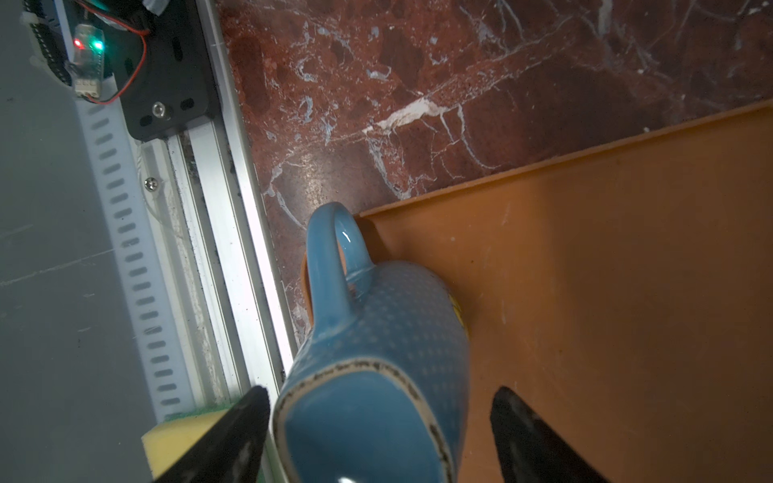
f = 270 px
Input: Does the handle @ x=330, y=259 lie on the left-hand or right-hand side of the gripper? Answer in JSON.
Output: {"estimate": "left"}
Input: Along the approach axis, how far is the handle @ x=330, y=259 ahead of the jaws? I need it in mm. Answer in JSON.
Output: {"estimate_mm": 22}
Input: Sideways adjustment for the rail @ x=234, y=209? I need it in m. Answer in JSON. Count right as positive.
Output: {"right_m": -0.102}
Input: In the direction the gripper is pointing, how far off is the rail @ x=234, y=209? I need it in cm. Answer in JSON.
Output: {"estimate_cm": 12.8}
